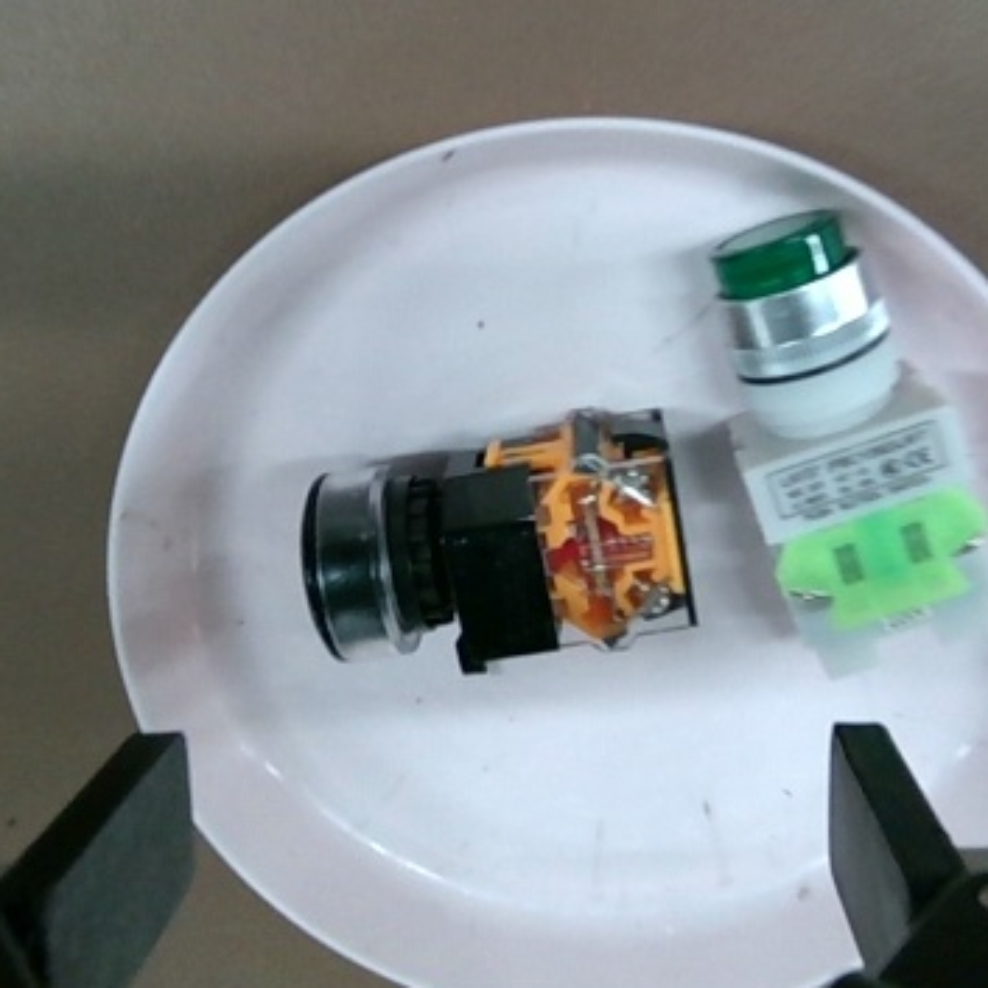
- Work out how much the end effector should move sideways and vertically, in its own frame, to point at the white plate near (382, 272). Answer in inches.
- 1.1 inches to the left and 2.8 inches up
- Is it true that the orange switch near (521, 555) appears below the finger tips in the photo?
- no
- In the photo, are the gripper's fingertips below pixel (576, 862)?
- no
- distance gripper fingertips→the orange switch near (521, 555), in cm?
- 3.4 centimeters
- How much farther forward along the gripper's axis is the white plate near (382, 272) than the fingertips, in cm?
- 4.4 centimeters
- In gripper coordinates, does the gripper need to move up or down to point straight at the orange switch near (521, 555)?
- up
